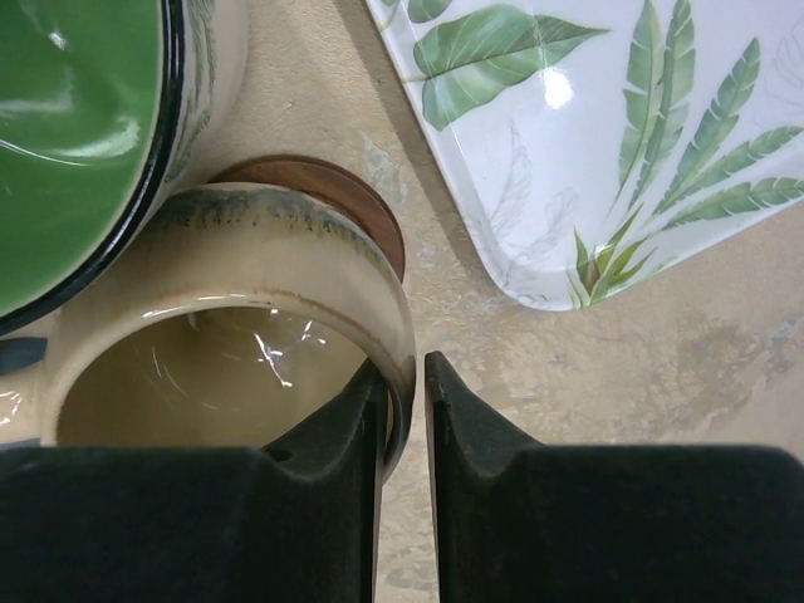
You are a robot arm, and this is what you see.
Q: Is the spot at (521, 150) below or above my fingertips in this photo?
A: above
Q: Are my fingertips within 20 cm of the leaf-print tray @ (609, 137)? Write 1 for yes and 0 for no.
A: 1
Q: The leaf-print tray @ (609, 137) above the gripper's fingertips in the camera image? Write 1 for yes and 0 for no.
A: 1
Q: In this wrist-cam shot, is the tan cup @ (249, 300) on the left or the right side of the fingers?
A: left
